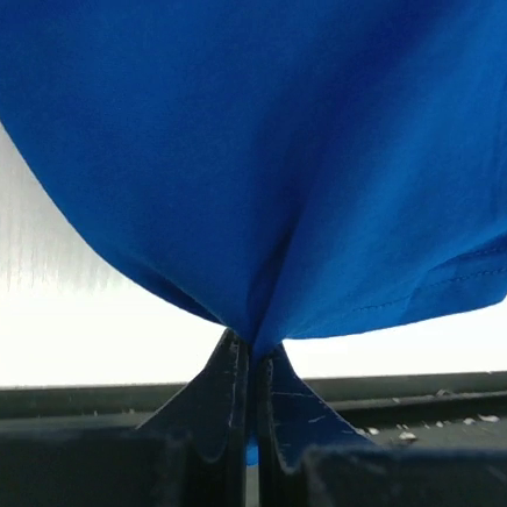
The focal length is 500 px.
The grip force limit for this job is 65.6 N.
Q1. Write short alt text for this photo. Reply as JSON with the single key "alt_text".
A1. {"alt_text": "A piece of blue fabric pinched between dark gripper fingers, with a bright white surface behind it"}

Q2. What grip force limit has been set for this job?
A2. The grip force limit is 65.6 N.

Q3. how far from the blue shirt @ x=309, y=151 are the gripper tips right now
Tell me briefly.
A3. Close to 2.3 in.

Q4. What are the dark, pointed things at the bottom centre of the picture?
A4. Gripper fingers

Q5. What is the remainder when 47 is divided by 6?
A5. 5

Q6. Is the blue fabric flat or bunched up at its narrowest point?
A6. Bunched up

